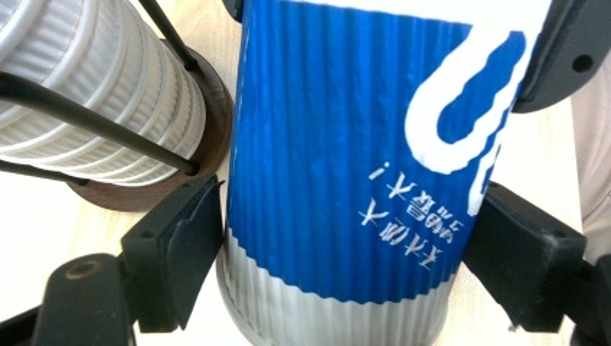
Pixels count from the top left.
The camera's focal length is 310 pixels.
Q: For this image, determine the depth of the point at (531, 278). No need to be exact. Answer in a sentence.
A: The distance between the lens and the point at (531, 278) is 0.06 m.
Q: Determine the distance from the point at (568, 88) to the point at (388, 326). No need to be exact. Answer in a sentence.
A: From the point at (568, 88) to the point at (388, 326) it is 0.06 m.
Q: Now find how far the point at (175, 95) is from the point at (160, 149). No need to be exact. Answer in a sentence.
A: The Euclidean distance from the point at (160, 149) to the point at (175, 95) measures 0.03 m.
Q: ok so the point at (264, 166) and the point at (160, 149), which one is further away from the camera in this shot
Answer in a sentence.
A: Of the point at (264, 166) and the point at (160, 149), the one farther from the camera is the point at (160, 149).
Q: Is the point at (568, 88) out past 0.15 m from the camera? Yes or no?
A: no
Q: From where this photo was taken, how far away is the point at (116, 247)? No need to be exact. Answer in a sentence.
A: The point at (116, 247) has a depth from the camera of 0.18 m.
Q: Let me check the distance from the point at (264, 166) to the point at (116, 247). No need to be exact. Answer in a sentence.
A: Taking depth into account, the point at (264, 166) and the point at (116, 247) are 0.16 m apart.
